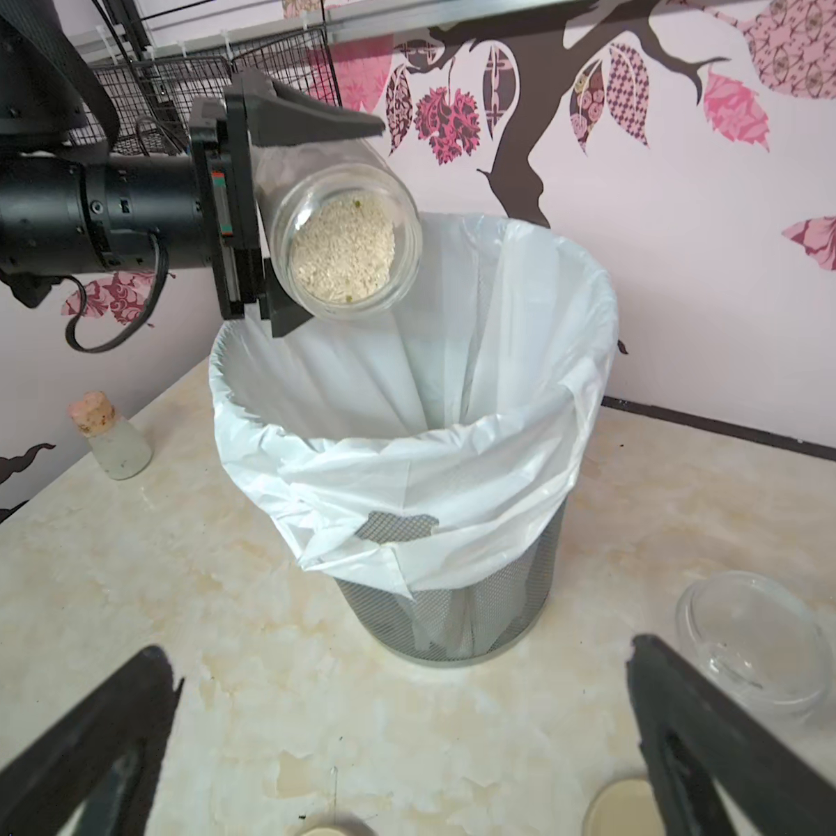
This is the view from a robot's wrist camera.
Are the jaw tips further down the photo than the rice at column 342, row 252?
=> yes
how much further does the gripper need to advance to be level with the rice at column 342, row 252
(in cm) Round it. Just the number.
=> 20
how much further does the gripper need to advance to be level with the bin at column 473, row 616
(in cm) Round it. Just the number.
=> 19
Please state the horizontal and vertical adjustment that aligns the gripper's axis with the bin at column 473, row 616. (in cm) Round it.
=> right: 5, then down: 20
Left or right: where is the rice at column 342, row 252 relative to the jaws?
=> left
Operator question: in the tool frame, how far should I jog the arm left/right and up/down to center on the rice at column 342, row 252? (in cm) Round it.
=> left: 3, then up: 4
